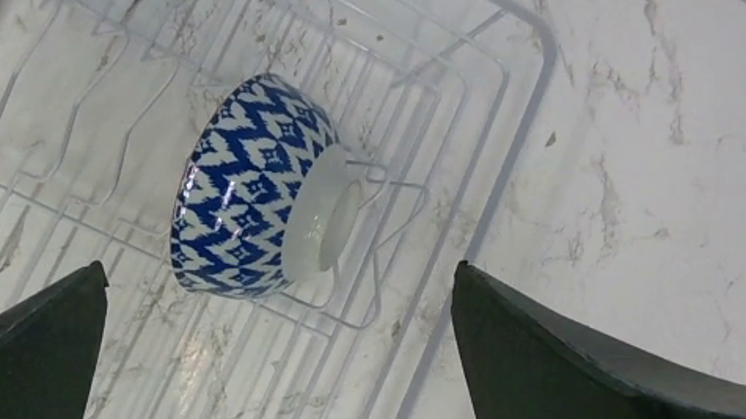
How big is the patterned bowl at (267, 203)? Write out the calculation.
Physical size ≈ 9.9 cm
Edges: (240, 296), (300, 92)
Size in the image = √((300 - 240)² + (296 - 92)²) = 213 px
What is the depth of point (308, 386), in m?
0.38
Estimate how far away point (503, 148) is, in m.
0.42
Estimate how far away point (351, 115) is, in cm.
39.9
